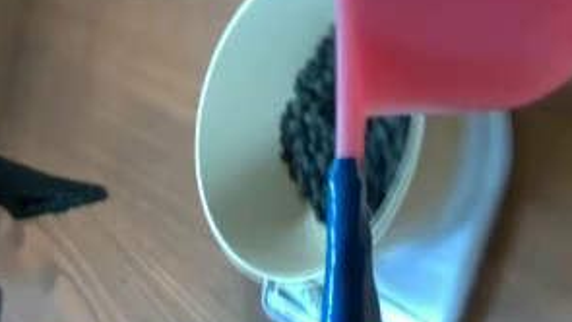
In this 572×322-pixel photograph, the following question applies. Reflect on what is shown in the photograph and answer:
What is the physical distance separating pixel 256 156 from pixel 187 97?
8.99 inches

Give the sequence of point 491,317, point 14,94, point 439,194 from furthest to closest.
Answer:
point 14,94
point 491,317
point 439,194

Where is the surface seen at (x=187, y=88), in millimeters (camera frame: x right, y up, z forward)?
(-91, 69, 606)

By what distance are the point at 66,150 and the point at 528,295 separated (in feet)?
2.035

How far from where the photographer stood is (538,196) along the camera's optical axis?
1.057ft

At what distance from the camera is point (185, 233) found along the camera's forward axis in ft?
1.894

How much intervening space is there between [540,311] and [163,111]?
42.3cm

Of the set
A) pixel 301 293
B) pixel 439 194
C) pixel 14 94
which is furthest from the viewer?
pixel 14 94

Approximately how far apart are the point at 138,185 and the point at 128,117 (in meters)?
0.081

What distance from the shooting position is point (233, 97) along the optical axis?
390mm

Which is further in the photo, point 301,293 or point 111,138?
point 111,138

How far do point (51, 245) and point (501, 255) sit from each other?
2.019 ft

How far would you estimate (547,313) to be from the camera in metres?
0.312

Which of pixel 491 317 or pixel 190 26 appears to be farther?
pixel 190 26

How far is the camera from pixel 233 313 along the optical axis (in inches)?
20.18

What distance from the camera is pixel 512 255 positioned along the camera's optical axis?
0.330 metres

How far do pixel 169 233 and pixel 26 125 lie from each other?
1.387 ft

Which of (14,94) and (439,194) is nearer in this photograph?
(439,194)

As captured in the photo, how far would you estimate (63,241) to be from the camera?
77.4 centimetres

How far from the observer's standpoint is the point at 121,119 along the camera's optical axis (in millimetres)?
700

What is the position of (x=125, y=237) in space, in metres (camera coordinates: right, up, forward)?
(-0.160, -0.077, 0.661)

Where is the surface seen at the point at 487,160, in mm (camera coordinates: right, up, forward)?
(106, 0, 321)

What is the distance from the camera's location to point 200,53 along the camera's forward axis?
596 millimetres
